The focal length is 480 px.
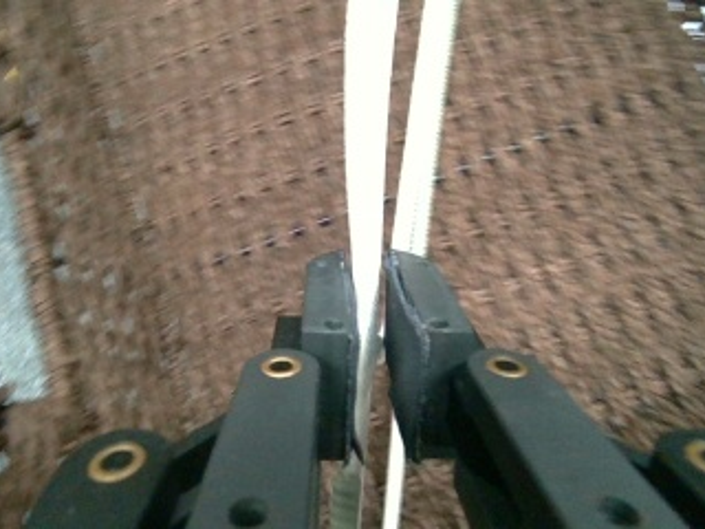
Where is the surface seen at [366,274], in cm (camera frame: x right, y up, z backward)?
(0.3, -0.2, -9.4)

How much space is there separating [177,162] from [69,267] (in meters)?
0.077

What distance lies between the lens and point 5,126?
134 mm

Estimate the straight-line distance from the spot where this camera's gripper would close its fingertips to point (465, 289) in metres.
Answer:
0.091

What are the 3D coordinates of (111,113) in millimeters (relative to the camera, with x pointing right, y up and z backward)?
(-110, 69, -209)

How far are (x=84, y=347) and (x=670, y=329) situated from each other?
20.7 centimetres

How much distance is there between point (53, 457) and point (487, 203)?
0.564 ft

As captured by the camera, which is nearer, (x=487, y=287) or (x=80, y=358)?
(x=80, y=358)

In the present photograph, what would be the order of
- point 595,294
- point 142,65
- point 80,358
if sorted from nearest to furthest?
point 80,358 → point 595,294 → point 142,65

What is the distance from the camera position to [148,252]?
7.77 inches

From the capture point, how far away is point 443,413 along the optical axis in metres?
0.078

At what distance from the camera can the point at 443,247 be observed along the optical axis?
197 millimetres

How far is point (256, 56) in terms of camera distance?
0.703ft

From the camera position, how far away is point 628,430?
181mm

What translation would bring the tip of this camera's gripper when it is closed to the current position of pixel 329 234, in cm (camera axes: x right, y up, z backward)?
(-1.2, 1.9, -8.4)

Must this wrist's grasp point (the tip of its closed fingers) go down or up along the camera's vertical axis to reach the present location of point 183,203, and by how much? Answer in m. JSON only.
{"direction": "up", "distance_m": 0.032}

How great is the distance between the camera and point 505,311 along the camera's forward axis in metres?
0.191

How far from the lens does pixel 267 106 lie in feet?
0.685

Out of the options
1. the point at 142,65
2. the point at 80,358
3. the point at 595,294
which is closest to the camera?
the point at 80,358

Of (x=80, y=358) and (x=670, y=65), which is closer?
(x=80, y=358)

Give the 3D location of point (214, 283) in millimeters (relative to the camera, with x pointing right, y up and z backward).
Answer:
(-57, -8, -194)

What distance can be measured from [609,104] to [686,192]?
0.046 metres

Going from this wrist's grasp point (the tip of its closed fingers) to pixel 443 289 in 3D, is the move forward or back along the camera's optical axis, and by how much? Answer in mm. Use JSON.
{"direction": "back", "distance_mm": 25}

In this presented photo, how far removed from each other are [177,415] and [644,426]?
174 mm

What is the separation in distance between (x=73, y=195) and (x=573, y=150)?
195 mm

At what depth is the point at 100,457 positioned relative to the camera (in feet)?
0.182

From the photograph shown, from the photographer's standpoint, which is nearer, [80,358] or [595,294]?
[80,358]
